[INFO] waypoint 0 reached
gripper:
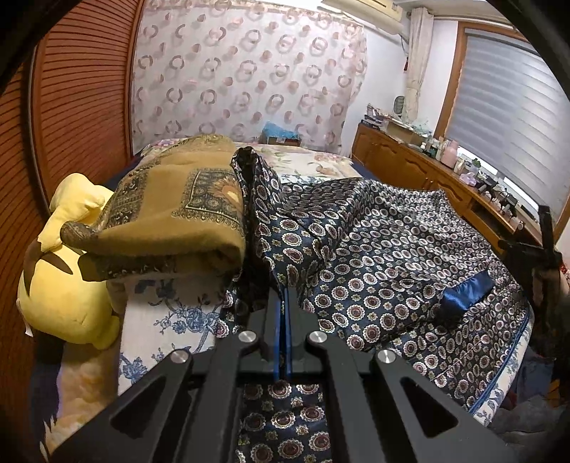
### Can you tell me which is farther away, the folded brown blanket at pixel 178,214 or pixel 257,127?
pixel 257,127

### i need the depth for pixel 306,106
182.8 centimetres

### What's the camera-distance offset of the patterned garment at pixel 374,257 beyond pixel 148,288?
5.8 centimetres

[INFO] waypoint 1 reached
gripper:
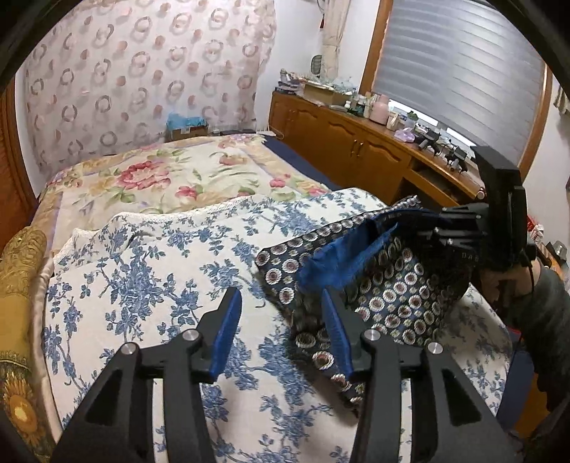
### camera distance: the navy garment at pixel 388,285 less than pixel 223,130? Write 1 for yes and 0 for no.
1

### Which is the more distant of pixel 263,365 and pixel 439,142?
pixel 439,142

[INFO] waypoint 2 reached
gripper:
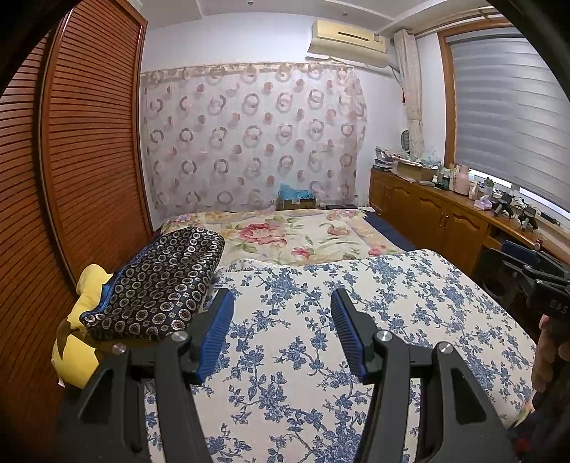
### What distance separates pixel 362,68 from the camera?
168.1 centimetres

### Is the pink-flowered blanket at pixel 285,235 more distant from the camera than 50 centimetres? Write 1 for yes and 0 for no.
1

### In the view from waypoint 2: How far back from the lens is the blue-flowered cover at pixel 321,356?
26.9 centimetres

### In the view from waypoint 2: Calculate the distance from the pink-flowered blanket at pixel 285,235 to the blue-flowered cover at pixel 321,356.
95.2 centimetres

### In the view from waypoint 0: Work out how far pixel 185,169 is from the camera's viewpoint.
20.6 centimetres

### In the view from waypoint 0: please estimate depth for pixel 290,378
6.5 centimetres

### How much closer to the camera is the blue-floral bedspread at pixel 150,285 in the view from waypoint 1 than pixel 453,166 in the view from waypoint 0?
111.9 centimetres

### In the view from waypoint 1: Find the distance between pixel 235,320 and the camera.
10.2 centimetres

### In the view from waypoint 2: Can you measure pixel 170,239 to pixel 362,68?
241.5 centimetres

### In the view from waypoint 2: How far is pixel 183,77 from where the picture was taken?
146.6 centimetres

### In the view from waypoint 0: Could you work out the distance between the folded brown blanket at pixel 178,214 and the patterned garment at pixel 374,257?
19.0 centimetres

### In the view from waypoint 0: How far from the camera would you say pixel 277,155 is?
127.4 centimetres

